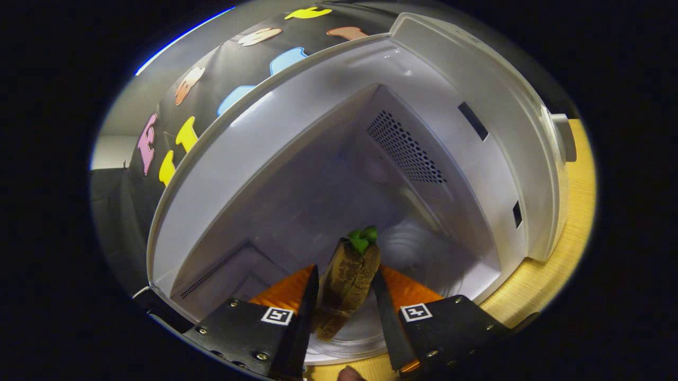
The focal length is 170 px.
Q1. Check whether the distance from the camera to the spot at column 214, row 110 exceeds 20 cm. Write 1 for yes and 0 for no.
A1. 1

